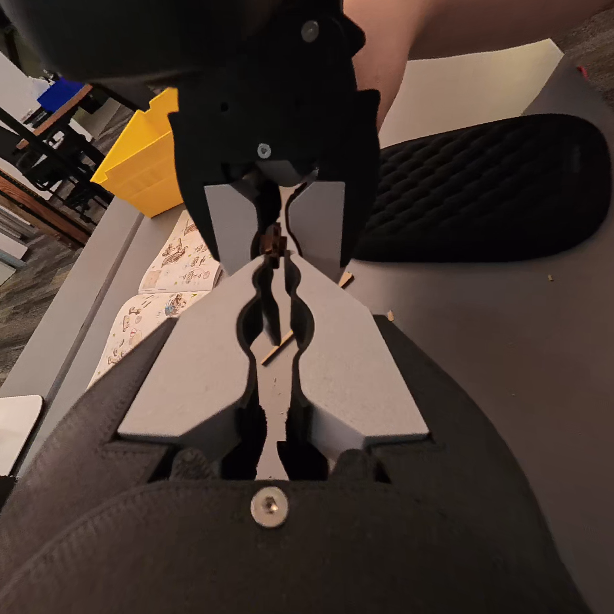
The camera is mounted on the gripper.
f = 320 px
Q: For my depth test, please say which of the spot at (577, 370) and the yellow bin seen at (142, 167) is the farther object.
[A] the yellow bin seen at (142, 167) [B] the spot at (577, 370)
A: A
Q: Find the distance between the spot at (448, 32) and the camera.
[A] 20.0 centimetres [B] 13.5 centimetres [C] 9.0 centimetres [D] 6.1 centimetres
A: A
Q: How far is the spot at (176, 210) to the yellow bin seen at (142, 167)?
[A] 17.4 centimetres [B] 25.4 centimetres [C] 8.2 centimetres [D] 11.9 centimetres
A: C
